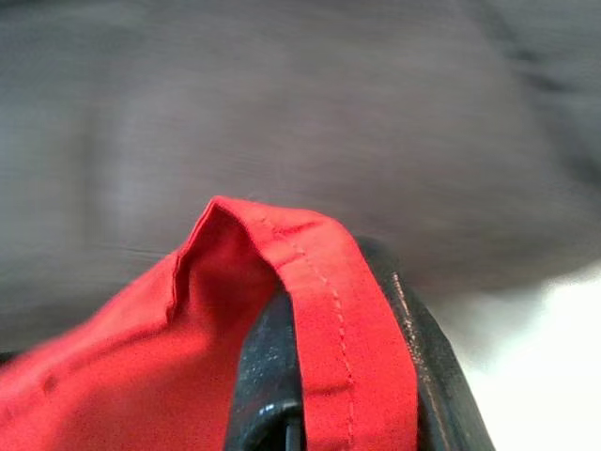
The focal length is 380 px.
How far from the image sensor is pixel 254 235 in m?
0.074

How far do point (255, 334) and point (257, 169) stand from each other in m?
0.322

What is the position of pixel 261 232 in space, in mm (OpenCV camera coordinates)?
(-8, 2, 74)

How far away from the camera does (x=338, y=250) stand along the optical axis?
0.069m

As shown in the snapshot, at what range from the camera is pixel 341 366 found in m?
0.057

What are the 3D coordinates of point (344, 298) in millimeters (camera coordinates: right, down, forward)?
(7, 12, 62)

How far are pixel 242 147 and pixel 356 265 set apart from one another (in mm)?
343

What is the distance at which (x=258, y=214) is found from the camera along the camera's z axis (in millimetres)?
82

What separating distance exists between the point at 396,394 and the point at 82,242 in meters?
0.422

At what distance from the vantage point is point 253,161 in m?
0.383

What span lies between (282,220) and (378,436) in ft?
0.137

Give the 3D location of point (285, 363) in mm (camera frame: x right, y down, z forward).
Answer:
(-2, 22, 58)

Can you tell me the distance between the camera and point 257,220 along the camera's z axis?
7.9cm

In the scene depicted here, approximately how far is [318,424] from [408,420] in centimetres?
1.3

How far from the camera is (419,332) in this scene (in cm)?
6.2

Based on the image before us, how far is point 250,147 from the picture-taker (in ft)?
1.279

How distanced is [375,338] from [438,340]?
13mm

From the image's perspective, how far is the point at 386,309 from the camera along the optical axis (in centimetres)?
6.3
